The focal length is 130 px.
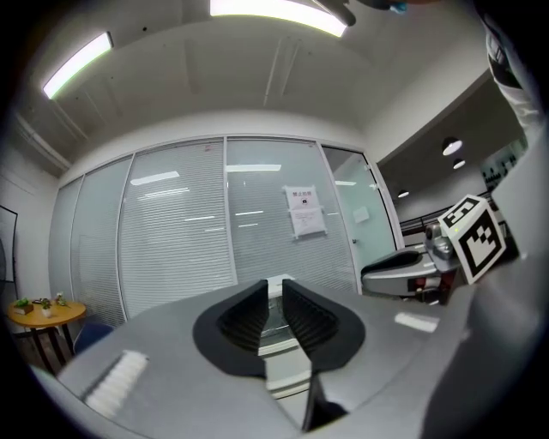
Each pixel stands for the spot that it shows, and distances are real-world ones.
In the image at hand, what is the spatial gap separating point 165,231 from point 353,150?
2.469 m

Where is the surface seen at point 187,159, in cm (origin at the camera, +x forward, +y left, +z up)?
(103.6, 86.3, 56.4)

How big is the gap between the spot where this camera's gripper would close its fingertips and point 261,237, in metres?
0.915

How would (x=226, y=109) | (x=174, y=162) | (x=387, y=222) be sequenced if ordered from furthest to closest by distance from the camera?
1. (x=387, y=222)
2. (x=226, y=109)
3. (x=174, y=162)

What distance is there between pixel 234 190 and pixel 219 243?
45.2 cm

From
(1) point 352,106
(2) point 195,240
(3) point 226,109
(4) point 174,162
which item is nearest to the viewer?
(2) point 195,240

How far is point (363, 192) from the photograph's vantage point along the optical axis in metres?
1.523

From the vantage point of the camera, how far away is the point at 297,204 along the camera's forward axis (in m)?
1.147

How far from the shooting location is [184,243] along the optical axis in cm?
85.7

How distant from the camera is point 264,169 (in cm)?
118.1

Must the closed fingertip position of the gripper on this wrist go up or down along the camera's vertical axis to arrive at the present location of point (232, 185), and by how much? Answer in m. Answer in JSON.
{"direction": "up", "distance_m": 0.337}

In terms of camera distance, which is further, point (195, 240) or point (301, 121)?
point (301, 121)

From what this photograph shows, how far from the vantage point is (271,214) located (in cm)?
107.8

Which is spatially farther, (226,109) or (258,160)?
(226,109)

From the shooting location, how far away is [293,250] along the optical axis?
1039 mm

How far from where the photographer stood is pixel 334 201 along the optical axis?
1269 mm

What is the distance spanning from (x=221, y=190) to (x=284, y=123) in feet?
3.937

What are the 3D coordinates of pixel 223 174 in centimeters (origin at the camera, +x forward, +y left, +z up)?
(106.7, 47.8, 39.1)

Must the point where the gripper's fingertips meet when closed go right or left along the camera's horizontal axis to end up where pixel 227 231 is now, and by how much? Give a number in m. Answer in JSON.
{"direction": "left", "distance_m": 0.386}

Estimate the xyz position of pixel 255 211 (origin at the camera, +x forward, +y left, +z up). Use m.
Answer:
(1.053, 0.182, 0.058)

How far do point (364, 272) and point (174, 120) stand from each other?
6.987 ft

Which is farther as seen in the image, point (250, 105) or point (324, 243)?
point (250, 105)

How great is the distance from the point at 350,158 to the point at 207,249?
2094 millimetres

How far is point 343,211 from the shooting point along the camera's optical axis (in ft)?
4.079

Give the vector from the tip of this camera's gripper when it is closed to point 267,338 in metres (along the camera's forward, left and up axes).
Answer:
(0.352, 0.054, -0.492)

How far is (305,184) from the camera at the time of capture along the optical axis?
1.240 metres

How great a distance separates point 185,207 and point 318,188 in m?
1.236
